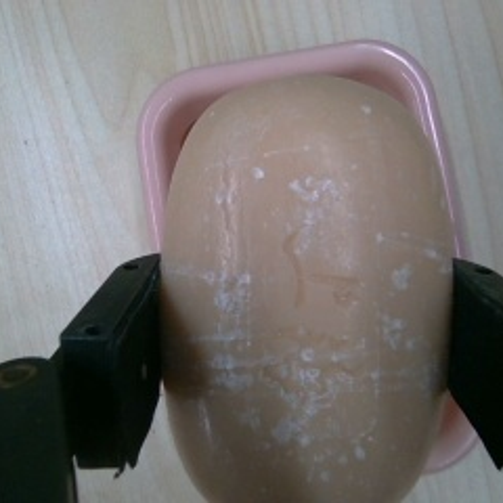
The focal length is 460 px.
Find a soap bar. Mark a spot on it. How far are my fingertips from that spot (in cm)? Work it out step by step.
Where the fingertips would meet: at (291, 277), depth ≈ 11.2 cm
Soap bar: at (307, 294), depth ≈ 6.8 cm
Ahead = object depth - fingertip depth = 6.8 - 11.2 = -4.4 cm
Right of the fingertips ≈ -0.1 cm
Down from the fingertips ≈ 0.0 cm
Straight-line distance = √(ahead² + right² + down²) = √((-4.4)² + (-0.1)² + 0.0²) = 4.4 cm
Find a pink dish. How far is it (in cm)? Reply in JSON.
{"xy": [367, 61], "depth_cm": 12.8}
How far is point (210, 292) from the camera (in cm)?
7.2
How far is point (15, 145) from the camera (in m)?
0.162
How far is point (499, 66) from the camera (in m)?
0.159
